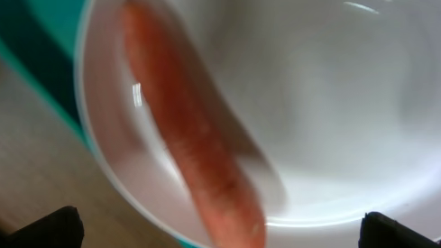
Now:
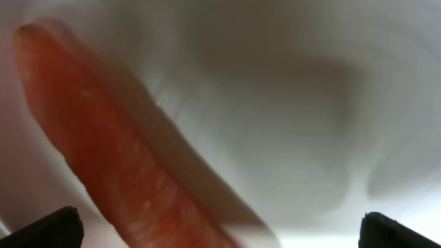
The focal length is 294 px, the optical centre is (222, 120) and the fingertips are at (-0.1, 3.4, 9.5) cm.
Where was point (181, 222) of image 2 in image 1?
[211, 148]
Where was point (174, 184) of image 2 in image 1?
[206, 120]
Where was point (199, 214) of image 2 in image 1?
[222, 144]
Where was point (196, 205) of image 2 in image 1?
[217, 136]
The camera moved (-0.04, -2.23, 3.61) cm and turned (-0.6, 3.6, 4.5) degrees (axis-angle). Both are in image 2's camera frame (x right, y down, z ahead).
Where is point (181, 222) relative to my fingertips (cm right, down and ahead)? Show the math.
Same point in image 1: (211, 148)
Lens distortion: small
Without the rotation = (211, 148) rotated by (0.6, -3.6, -4.5) degrees = (195, 147)
Parallax in y = 147 - 222 = -75 px
Pixels from centre = 147 - 120 = 27 px
Depth = (focal length × move down - pixels from centre × move ahead) / parallax = (294 × (-2.23) - 27 × 3.61) / (-75) = (-655.62 - 97.47) / (-75) = -753.09 / (-75) = 10.0 cm
Right of the camera = (x - centre x) × depth / focal length = (181 - 222) × 10.0 / 294 = -1.4 cm
Down from the camera = (y - centre y) × depth / focal length = (222 - 120) × 10.0 / 294 = 3.5 cm
From the fingertips = (right, down, depth) - fingertips = (-1.4, 3.5, 10.0) - (-0.1, 3.4, 9.5) = (-1.3, 0.1, 0.5) cm
Between the fingers? yes
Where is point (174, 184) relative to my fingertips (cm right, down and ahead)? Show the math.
Same point in image 1: (206, 120)
Lens distortion: small
Without the rotation = (206, 120) rotated by (0.6, -3.6, -4.5) degrees = (187, 119)
Parallax in y = 119 - 184 = -65 px
Pixels from centre = 119 - 120 = -1 px
Depth = (focal length × move down - pixels from centre × move ahead) / parallax = (294 × (-2.23) - (-1) × 3.61) / (-65) = (-655.62 - (-3.61)) / (-65) = -652.01 / (-65) = 10.0 cm
Right of the camera = (x - centre x) × depth / focal length = (174 - 222) × 10.0 / 294 = -1.6 cm
Down from the camera = (y - centre y) × depth / focal length = (184 - 120) × 10.0 / 294 = 2.2 cm
From the fingertips = (right, down, depth) - fingertips = (-1.6, 2.2, 10.0) - (-0.1, 3.4, 9.5) = (-1.5, -1.2, 0.5) cm
Between the fingers? maybe
